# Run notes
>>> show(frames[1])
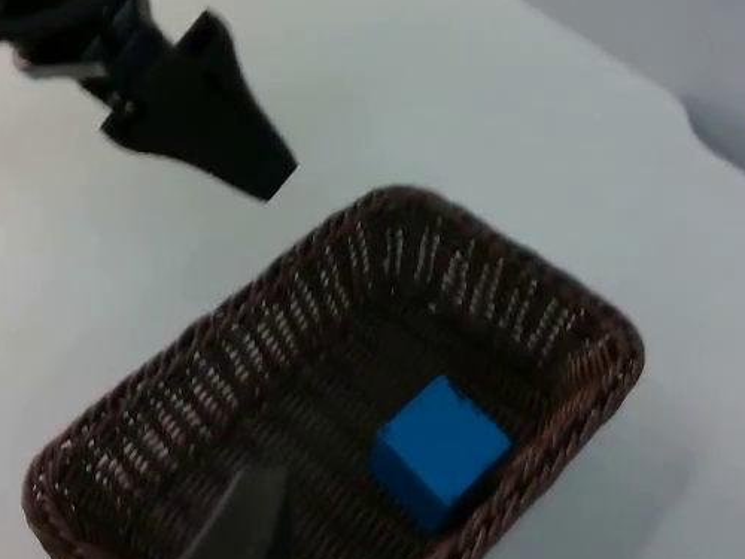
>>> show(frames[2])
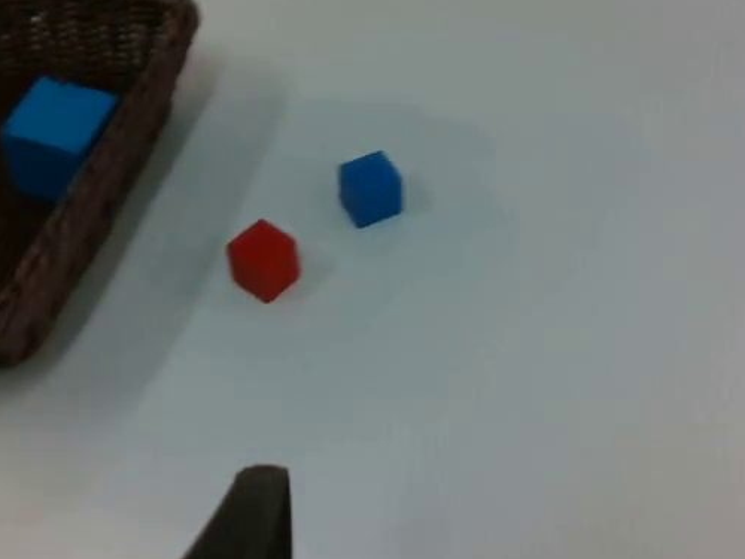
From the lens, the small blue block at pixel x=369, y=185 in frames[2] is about 51.9 cm away.
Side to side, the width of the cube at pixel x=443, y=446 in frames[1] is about 6.3 cm.
